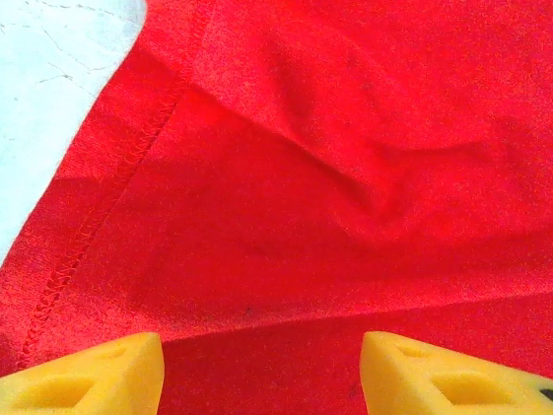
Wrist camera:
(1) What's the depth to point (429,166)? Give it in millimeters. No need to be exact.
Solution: 132
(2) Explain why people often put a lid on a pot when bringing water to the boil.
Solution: A lid traps heat and steam, so the water boils faster and uses less energy.
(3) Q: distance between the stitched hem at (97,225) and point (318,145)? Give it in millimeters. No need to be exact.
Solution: 71
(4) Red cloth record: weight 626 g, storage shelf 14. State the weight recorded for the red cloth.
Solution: The red cloth's recorded weight is 626 g.
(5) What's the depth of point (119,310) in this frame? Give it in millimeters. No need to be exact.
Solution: 114
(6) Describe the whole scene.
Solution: Bright red cloth with soft folds and creases fills most of the view, with a line of stitching near its left edge. A pale surface with thin dark marks shows at the upper left. Yellow gripper fingers with hollow openings poke in from the bottom corners.
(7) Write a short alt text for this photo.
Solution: A wrinkled piece of red fabric lies on a pale surface in front of two yellow gripper fingers.
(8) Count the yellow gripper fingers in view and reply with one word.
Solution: Two
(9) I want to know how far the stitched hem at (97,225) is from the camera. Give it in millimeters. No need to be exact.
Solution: 110
